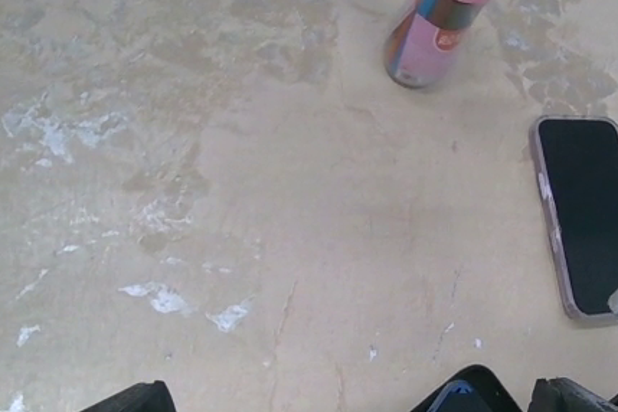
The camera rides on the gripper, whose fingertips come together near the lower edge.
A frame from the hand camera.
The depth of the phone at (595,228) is 17.2 inches.
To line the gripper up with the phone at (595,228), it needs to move 6.1 inches to the right.
